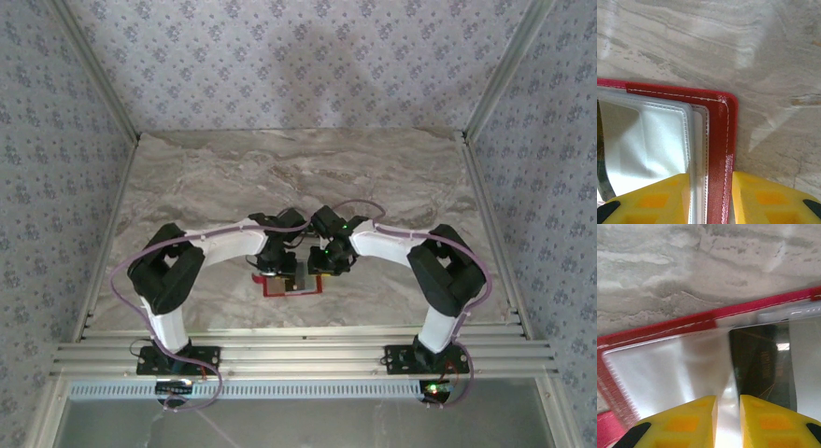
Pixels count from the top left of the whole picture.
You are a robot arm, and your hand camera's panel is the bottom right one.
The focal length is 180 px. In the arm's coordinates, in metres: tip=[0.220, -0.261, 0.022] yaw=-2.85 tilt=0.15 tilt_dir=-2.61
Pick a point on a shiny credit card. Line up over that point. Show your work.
Shiny credit card: pixel (761, 364)
Where the gripper would land: (727, 402)
Gap right in the picture ≈ 0.016 m
Gap up in the picture ≈ 0.022 m
Picture right, in the arm's axes = (cos(yaw), sin(yaw)) = (cos(-2.85), sin(-2.85)) = (-0.958, -0.287)
Picture up, in the arm's axes = (-sin(yaw), cos(yaw)) = (0.287, -0.958)
Move = gap right × picture right + gap up × picture up = 0.016 × (-0.958, -0.287) + 0.022 × (0.287, -0.958) = (-0.009, -0.026) m
Target = tip + move = (0.220, -0.261) + (-0.009, -0.026) = (0.211, -0.287) m
Length of the move = √((-0.009)² + (-0.026)²) = 0.028 m
Lined up to begin with (within 0.02 m)? 0.028 ≥ 0.02, so no
